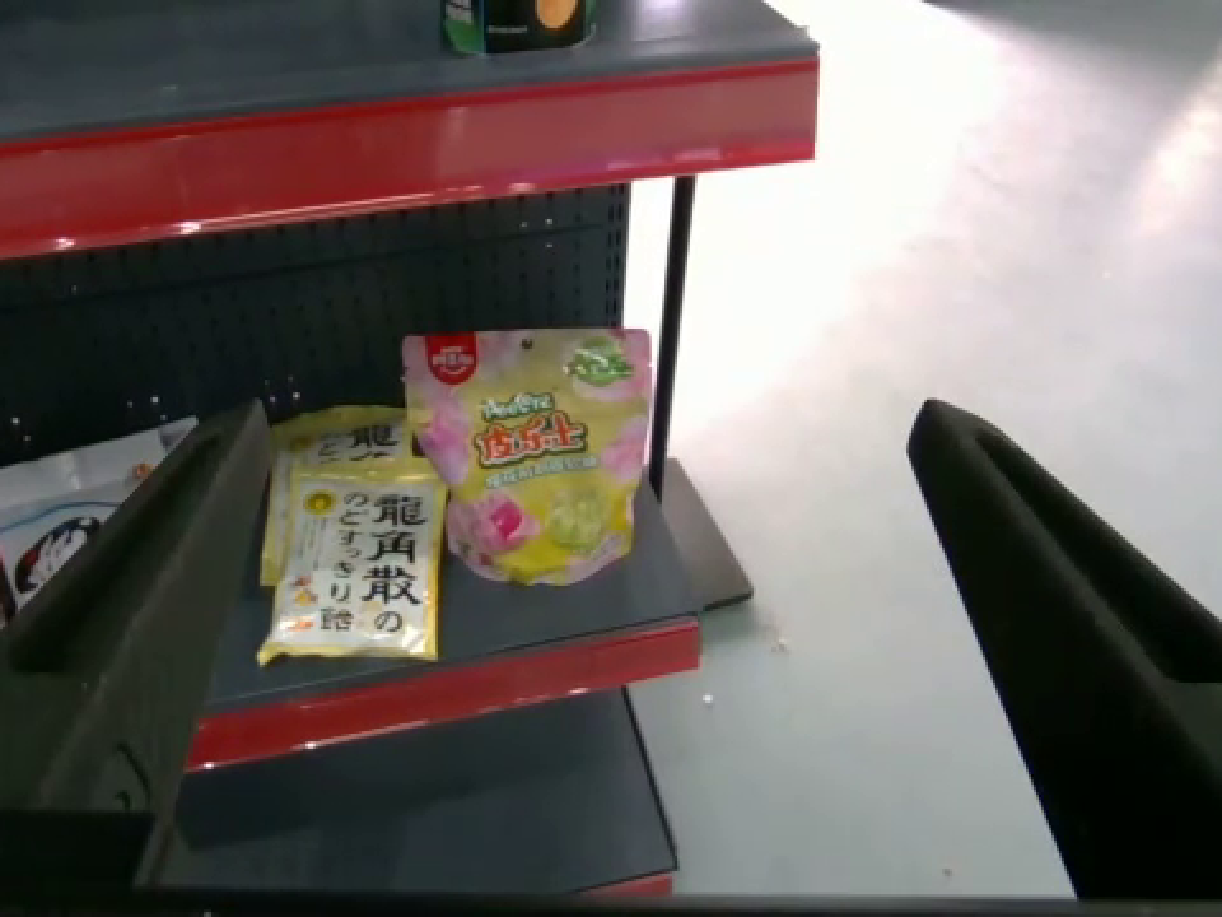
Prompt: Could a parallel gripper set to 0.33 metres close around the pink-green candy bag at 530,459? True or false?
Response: True.

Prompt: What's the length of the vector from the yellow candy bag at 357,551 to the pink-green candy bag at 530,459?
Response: Around 0.167 metres, point to point.

